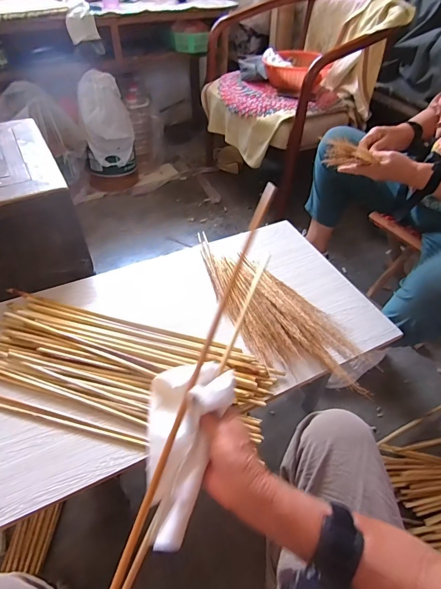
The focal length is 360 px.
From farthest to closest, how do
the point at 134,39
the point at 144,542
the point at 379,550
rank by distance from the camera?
the point at 134,39 > the point at 144,542 > the point at 379,550

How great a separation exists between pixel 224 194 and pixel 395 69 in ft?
2.739

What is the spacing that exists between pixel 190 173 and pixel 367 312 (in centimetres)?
112.8

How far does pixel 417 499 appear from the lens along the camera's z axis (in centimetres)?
77.8

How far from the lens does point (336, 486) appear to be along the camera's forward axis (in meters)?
0.461

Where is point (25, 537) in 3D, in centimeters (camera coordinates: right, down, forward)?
(-39.6, 49.3, 72.8)

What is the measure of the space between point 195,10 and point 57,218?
109.3 centimetres

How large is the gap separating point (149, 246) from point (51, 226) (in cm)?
53.2

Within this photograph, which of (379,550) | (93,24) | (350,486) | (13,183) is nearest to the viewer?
(379,550)

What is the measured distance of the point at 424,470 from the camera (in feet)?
2.631

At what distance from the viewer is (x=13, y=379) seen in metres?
0.639

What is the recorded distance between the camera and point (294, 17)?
153.9 cm

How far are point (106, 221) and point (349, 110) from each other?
99.0 cm

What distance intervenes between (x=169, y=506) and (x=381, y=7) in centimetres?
151.1

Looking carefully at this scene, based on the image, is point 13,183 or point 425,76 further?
point 425,76

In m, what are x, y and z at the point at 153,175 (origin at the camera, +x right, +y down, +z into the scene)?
(-0.304, -0.541, 1.630)

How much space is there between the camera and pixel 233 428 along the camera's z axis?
0.383 m

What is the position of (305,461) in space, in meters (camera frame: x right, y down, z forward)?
(0.121, 0.237, 0.508)

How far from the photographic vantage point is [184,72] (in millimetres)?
1727

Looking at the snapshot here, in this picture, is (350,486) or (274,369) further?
(274,369)

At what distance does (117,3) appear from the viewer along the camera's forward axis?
127.2 centimetres

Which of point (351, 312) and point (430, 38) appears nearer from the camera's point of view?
point (351, 312)

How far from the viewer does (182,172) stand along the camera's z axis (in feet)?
5.400
